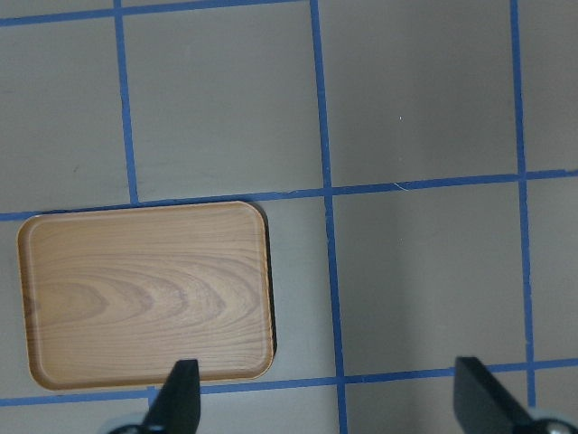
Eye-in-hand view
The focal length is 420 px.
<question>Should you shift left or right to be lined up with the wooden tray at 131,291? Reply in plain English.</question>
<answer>Relative to my fingers, the wooden tray at 131,291 is on my left.</answer>
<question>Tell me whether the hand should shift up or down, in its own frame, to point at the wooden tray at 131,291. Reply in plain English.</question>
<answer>To aim directly at the wooden tray at 131,291, the end effector must shift, in its own frame, down.</answer>
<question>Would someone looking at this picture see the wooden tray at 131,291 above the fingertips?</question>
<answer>Yes.</answer>
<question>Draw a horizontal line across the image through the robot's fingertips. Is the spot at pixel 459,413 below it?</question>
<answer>Yes.</answer>
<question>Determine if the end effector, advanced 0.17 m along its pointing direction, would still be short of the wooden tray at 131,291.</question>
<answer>Yes.</answer>
